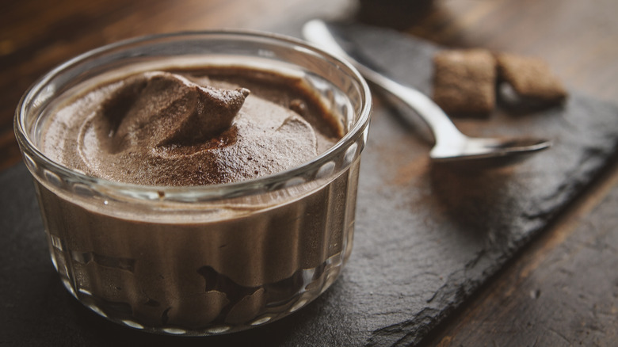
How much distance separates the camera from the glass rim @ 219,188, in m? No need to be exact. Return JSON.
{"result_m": 0.22}
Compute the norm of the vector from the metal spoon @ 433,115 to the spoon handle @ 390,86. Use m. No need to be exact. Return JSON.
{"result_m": 0.02}
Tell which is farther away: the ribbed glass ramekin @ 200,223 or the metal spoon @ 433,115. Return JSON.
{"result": "metal spoon"}
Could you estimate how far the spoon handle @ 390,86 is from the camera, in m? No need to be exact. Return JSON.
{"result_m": 0.35}
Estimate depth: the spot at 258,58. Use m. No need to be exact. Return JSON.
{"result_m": 0.29}
